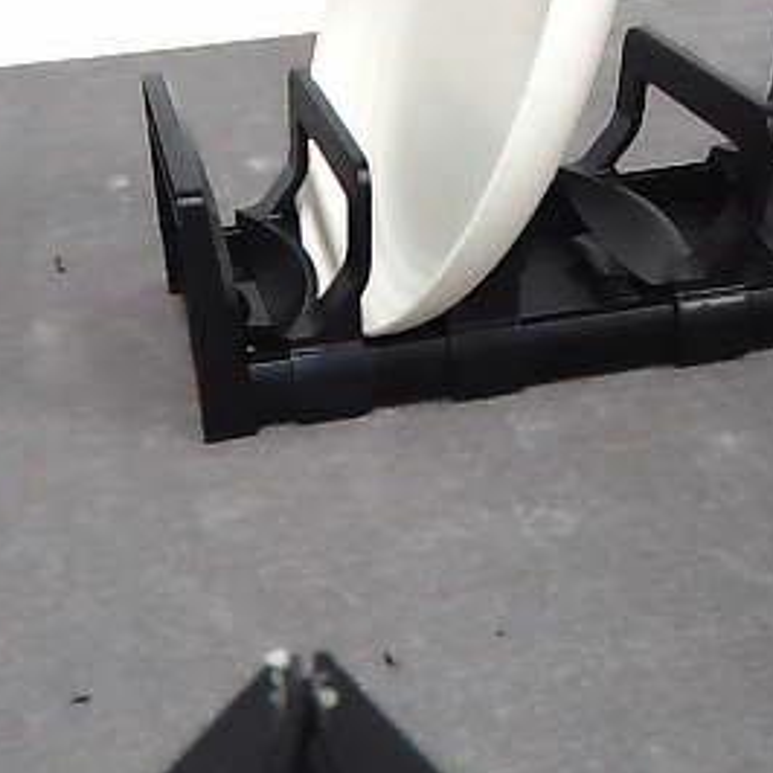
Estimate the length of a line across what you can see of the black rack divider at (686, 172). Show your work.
True span ≈ 11.0 cm
Opposite edges: (673, 44), (707, 361)
Span in the image = √((707 - 673)² + (361 - 44)²) = 319 px
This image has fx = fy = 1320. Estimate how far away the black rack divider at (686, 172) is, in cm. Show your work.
Distance from the camera = focal length × true span / span in the image = 1320 × 11.0 / 319 = 45.5 cm
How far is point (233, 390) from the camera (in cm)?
39.5
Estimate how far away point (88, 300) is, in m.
0.479
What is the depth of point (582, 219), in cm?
46.9
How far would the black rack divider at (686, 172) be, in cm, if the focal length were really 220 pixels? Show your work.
Distance from the camera = focal length × true span / span in the image = 220 × 11.0 / 319 = 7.6 cm
